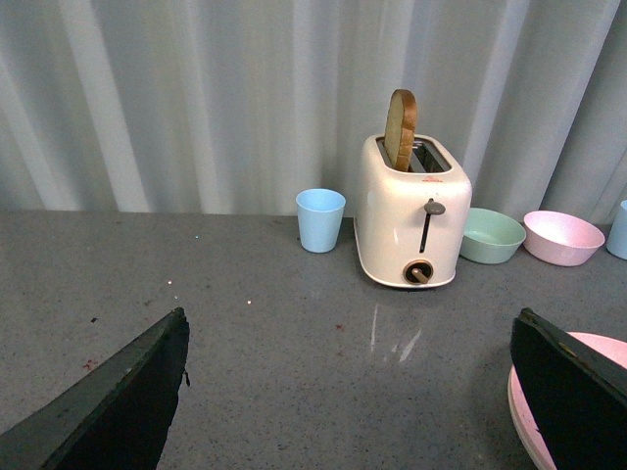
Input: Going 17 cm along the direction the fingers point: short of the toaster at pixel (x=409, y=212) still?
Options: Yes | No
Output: Yes
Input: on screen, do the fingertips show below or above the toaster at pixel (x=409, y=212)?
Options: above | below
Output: below
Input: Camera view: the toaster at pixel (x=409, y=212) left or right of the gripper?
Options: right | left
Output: right
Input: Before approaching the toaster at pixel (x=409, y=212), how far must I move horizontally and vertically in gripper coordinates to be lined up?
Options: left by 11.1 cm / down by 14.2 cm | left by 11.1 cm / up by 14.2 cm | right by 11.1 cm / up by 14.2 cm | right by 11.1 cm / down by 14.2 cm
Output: right by 11.1 cm / down by 14.2 cm
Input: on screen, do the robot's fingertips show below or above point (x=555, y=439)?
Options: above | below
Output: above
